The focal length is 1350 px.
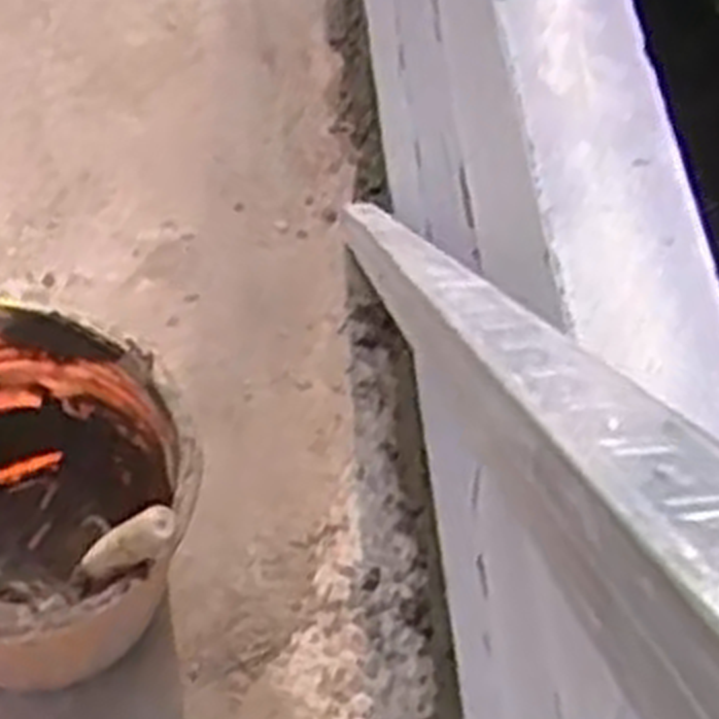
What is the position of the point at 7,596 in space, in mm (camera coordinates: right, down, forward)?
(-295, 198, 1151)

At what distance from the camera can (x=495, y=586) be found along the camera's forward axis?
95.6cm

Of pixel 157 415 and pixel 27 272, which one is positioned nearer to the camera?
pixel 157 415

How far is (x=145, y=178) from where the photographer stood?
149.8 cm

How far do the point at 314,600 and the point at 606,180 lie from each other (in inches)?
25.35

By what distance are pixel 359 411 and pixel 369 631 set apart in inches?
8.93

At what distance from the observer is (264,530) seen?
1237 millimetres

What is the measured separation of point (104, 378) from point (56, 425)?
10.8 centimetres

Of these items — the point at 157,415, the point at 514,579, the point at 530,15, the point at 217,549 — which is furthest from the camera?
the point at 217,549

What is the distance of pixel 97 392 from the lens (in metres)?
1.168

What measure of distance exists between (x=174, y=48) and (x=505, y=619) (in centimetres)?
93.0

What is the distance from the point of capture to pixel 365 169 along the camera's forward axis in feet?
4.896

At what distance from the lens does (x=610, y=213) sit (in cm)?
63.4

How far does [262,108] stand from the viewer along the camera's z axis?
156.5 cm

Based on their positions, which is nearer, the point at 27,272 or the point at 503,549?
the point at 503,549

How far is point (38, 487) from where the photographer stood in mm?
1245

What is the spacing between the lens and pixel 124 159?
59.55 inches

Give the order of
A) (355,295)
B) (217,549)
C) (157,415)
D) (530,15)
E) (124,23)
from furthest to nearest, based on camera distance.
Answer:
(124,23) > (355,295) > (217,549) > (157,415) > (530,15)

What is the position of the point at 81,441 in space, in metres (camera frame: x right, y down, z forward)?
(-0.255, 0.075, 1.252)

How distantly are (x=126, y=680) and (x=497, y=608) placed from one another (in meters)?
0.370

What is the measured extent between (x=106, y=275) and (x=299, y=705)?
0.514 metres

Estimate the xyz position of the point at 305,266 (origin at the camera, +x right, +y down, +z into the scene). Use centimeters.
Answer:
(-5.6, -9.8, 142.0)

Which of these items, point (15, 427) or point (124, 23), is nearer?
point (15, 427)
